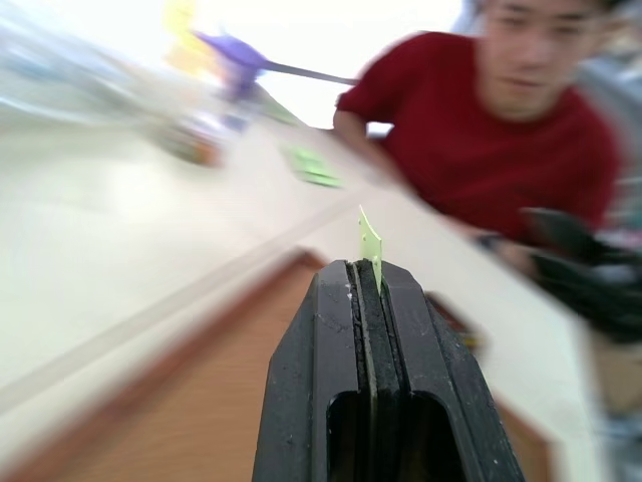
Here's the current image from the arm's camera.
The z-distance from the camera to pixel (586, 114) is 756 mm.
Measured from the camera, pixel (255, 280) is 329 mm away.
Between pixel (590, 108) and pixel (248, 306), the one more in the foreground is pixel (248, 306).
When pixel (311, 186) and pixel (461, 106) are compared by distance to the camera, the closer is pixel (311, 186).
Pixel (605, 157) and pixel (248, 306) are 793 mm apart.
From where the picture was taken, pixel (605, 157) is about 759 mm away.
